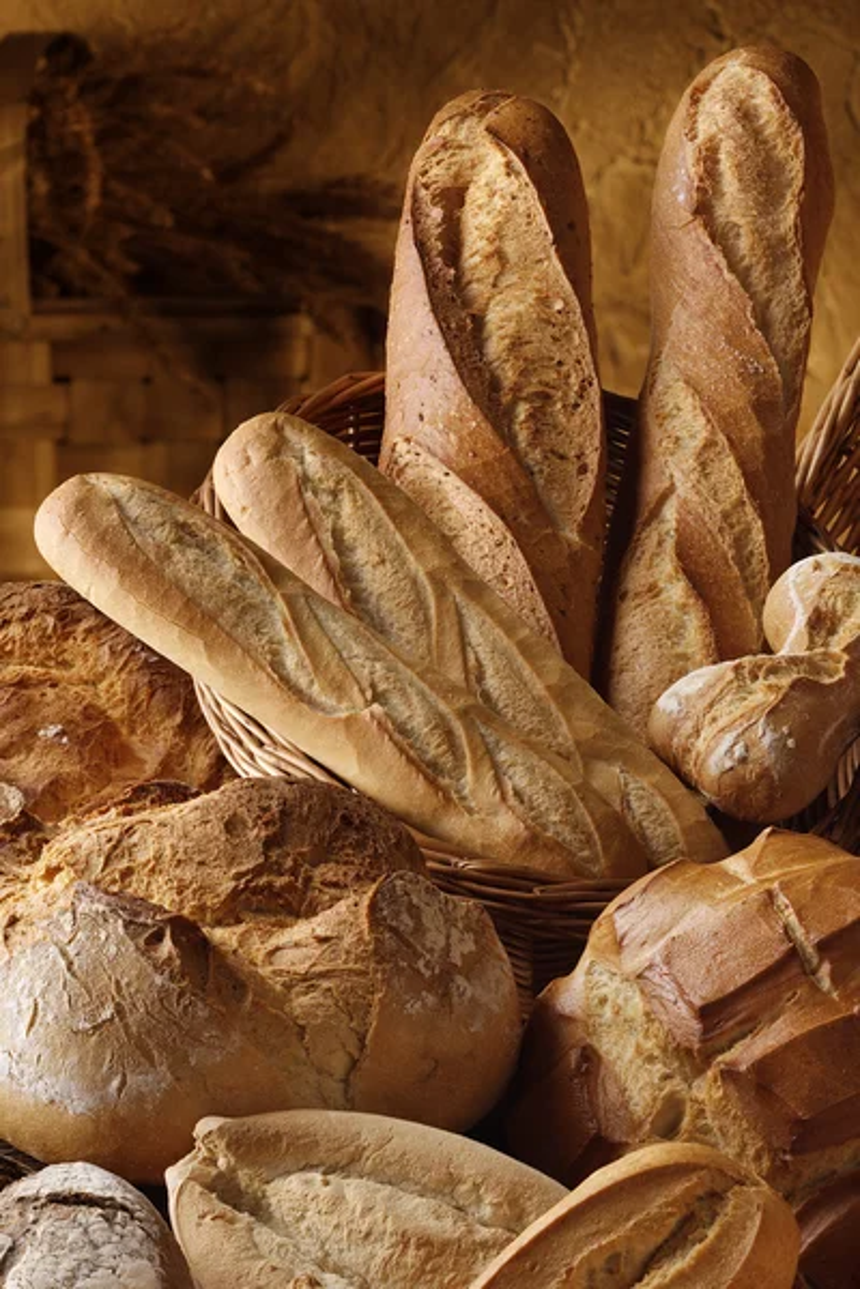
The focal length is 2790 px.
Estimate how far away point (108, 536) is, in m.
1.265
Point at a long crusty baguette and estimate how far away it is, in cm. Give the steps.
Position in the image: (723, 370)
Opposite edges: (639, 731), (768, 48)
Size in pixels = sqrt((768 - 639)^2 + (731 - 48)^2) = 695 px
Actual size: about 36.0 cm
Distance = focal length * actual size / size in pixels = 2790 * 36.0 / 695 = 144.5 cm
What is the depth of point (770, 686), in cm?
124.8
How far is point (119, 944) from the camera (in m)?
0.974
